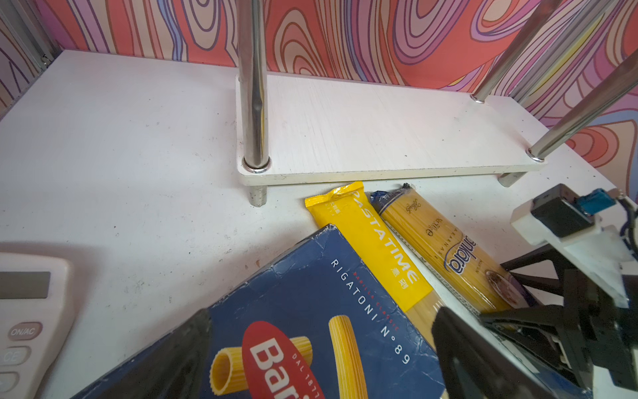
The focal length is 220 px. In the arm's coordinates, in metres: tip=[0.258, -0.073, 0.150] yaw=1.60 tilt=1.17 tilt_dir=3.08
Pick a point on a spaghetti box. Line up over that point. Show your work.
Spaghetti box: pixel (309, 333)
Where the gripper would land: (295, 351)
Offset right in the image ≈ 0.008 m
Offset up in the image ≈ 0.010 m
Image right, in the arm's axes = (cos(yaw), sin(yaw)) = (cos(1.60), sin(1.60)) = (-0.029, 1.000)
Image up, in the arm's axes = (-sin(yaw), cos(yaw)) = (-1.000, -0.029)
Move = offset right · image right + offset up · image up = 0.008 · (-0.029, 1.000) + 0.010 · (-1.000, -0.029) = (-0.010, 0.008) m
New position = tip + move = (0.258, -0.073) + (-0.010, 0.008) = (0.248, -0.065) m
Distance to move = √((-0.010)² + 0.008²) = 0.013 m
Lined up to begin with (within 0.02 m)? 0.013 < 0.02, so yes
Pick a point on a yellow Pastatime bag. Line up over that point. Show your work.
Yellow Pastatime bag: pixel (344, 208)
Where the gripper would land: (295, 351)
Offset right in the image ≈ 0.056 m
Offset up in the image ≈ 0.145 m
Image right, in the arm's axes = (cos(yaw), sin(yaw)) = (cos(1.60), sin(1.60)) = (-0.029, 1.000)
Image up, in the arm's axes = (-sin(yaw), cos(yaw)) = (-1.000, -0.029)
Move = offset right · image right + offset up · image up = 0.056 · (-0.029, 1.000) + 0.145 · (-1.000, -0.029) = (-0.147, 0.052) m
New position = tip + move = (0.258, -0.073) + (-0.147, 0.052) = (0.111, -0.021) m
Distance to move = √((-0.147)² + 0.052²) = 0.156 m
Lined up to begin with (within 0.02 m)? 0.156 ≥ 0.02, so no
